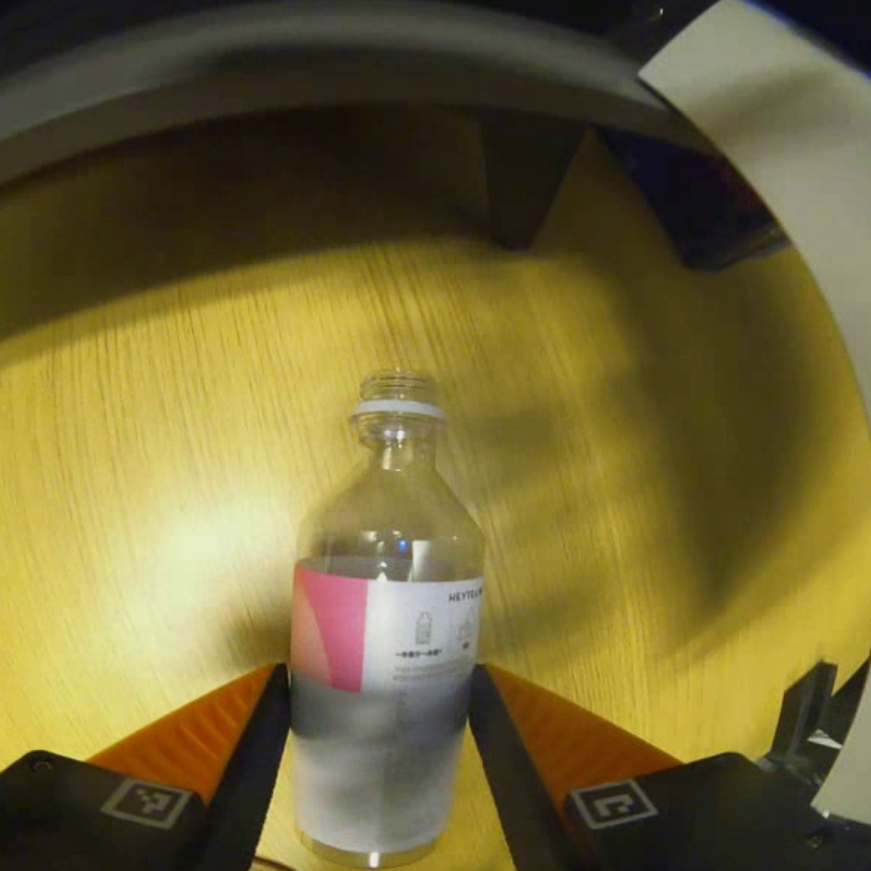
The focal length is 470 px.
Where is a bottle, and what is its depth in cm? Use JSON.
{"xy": [387, 575], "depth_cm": 12.3}
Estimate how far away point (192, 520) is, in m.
0.170
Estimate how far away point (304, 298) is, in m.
0.179
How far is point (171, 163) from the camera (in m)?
0.170
